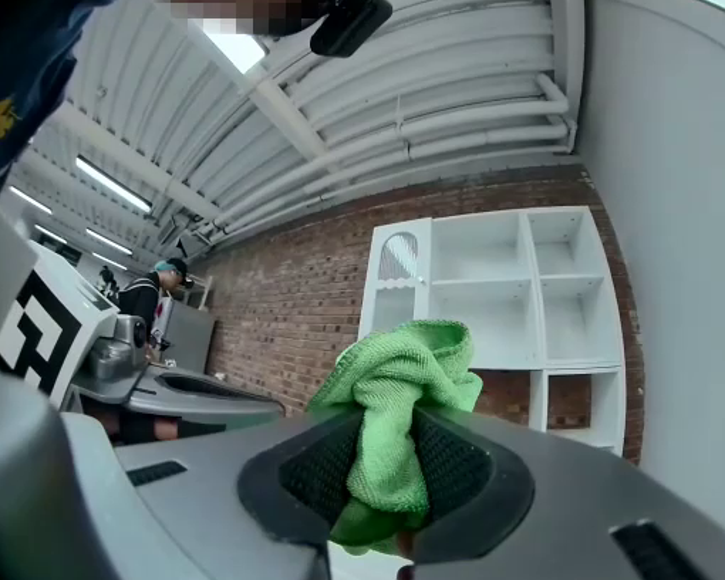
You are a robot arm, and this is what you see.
So how far away from us is the point at (411, 101) in this picture (feet)?
Estimated at 4.0 ft.

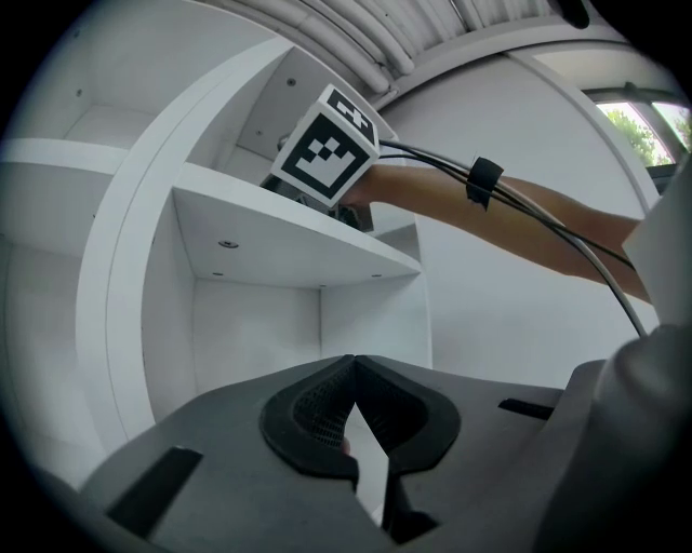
So how far away from us is the point at (362, 366) in this picture (feet)?
Estimated at 0.3 ft.

